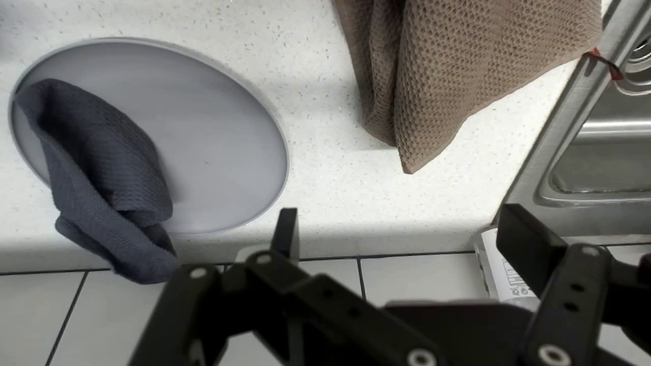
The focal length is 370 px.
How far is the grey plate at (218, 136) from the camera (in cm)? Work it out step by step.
Physical size ≈ 24.9 cm
Edge pixels: (74, 43), (268, 207)
Size in the image = √((268 - 74)² + (207 - 43)²) = 254 px
Depth = focal length × physical size / size in the image = 370 × 24.9 / 254 = 36.3 cm
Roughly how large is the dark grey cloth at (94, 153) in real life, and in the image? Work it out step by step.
Physical size ≈ 21.9 cm
Edge pixels: (72, 84), (137, 282)
Size in the image = √((137 - 72)² + (282 - 84)²) = 208 px
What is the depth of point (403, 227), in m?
0.532
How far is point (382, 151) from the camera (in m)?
0.423
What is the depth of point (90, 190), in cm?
33.1
